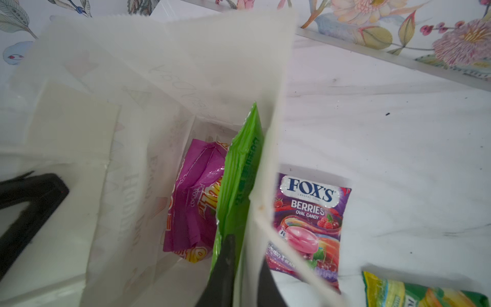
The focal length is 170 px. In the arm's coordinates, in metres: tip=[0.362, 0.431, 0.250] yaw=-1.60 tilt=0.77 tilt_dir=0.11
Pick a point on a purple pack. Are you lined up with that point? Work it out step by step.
Purple pack: pixel (309, 203)
Spot straight below the gripper: (254, 214)
Gap right in the image ≈ 0.091 m
Gap up in the image ≈ 0.018 m
Image right, in the arm's axes = (cos(yaw), sin(yaw)) = (cos(-1.60), sin(-1.60)) = (-0.029, -1.000)
Image up, in the arm's axes = (-sin(yaw), cos(yaw)) = (1.000, -0.029)
Move = gap right · image right + gap up · image up = 0.091 · (-0.029, -1.000) + 0.018 · (1.000, -0.029) = (0.015, -0.092) m
Target = tip + move = (0.362, 0.431) + (0.015, -0.092) = (0.377, 0.339) m
Distance to move = √(0.015² + (-0.092)²) = 0.093 m
Lined up (within 0.02 m)? 0.093 ≥ 0.02, so no
